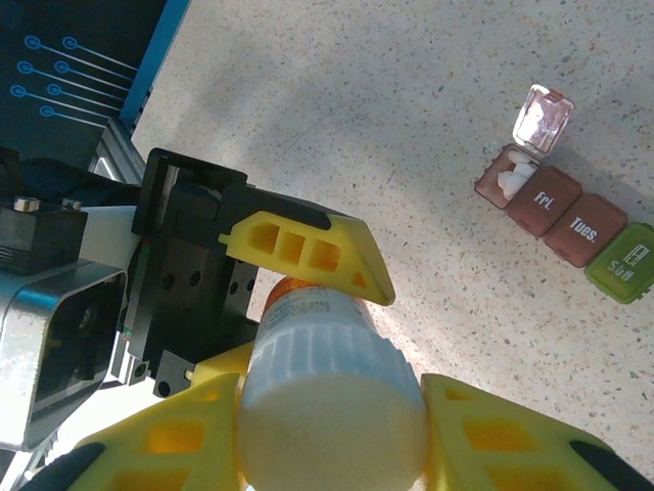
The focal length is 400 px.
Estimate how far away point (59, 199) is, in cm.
17.8
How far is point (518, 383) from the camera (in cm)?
26.9
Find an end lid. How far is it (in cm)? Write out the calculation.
Location: (544, 117)
Opposite edges: (527, 150), (555, 91)
Span in pixels = √((555 - 527)² + (150 - 91)²) = 65 px
Real span ≈ 3.9 cm
Distance from the camera = focal length · real span / span in pixels = 400 · 3.9 / 65 = 24.0 cm
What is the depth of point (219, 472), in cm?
5.6
